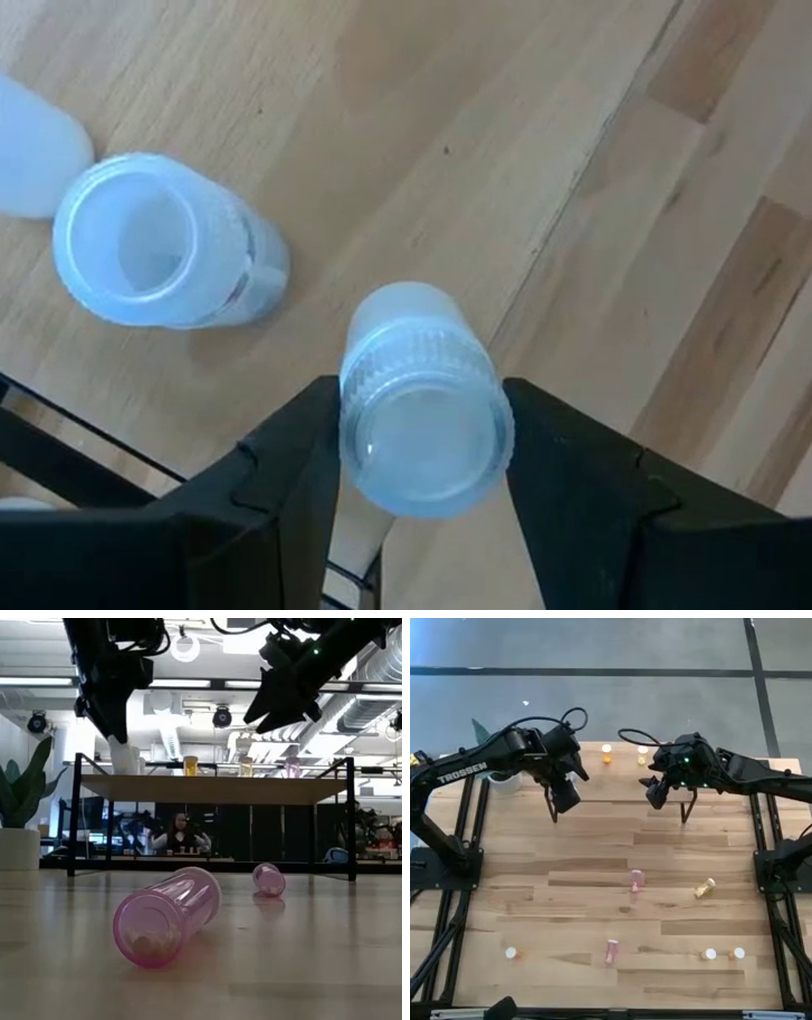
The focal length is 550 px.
Of the white bottle at (418, 398) and the shelf at (514, 153), the one in front from the camera's view is the white bottle.
Of the surface at (131, 461) and the surface at (597, 439), the one in front from the camera's view is the surface at (597, 439).
Of the surface at (149, 220) and the surface at (144, 80), the one in front from the camera's view is the surface at (149, 220).
